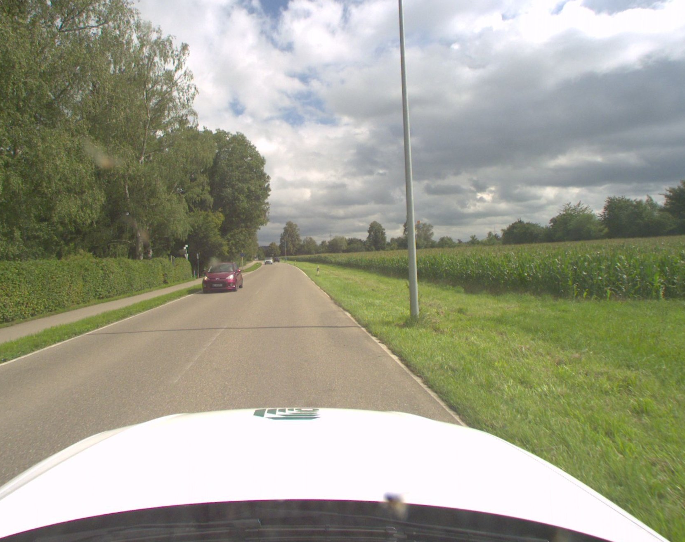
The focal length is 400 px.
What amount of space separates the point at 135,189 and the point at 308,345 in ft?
96.0

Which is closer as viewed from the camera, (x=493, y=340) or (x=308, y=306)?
(x=493, y=340)

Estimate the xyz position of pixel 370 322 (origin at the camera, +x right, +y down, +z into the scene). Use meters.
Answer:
(0.53, 1.11, 9.13)

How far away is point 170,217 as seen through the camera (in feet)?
103

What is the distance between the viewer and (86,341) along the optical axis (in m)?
7.38

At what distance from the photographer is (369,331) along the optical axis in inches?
330

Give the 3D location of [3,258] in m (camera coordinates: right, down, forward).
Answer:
(-14.78, -0.49, 15.32)

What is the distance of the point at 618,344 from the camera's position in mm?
7237

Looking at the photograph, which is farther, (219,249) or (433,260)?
(219,249)

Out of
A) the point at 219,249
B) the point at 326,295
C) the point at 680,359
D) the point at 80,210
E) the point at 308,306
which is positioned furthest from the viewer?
the point at 219,249

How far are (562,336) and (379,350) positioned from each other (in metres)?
3.50

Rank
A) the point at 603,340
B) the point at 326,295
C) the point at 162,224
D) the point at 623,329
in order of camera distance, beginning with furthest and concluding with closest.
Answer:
the point at 162,224
the point at 326,295
the point at 623,329
the point at 603,340

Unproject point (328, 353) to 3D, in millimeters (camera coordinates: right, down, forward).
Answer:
(-276, 1285, 6454)

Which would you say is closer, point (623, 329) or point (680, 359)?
point (680, 359)

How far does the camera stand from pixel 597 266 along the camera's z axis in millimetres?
15669

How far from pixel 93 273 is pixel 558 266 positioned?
21325 millimetres

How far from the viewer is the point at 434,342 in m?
7.41

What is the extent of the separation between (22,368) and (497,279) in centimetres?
1753

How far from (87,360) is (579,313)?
11012mm

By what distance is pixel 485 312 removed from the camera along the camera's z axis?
36.8ft

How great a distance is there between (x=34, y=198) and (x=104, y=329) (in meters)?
11.0

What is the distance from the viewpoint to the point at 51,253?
63.5 feet

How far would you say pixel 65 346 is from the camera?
701 cm
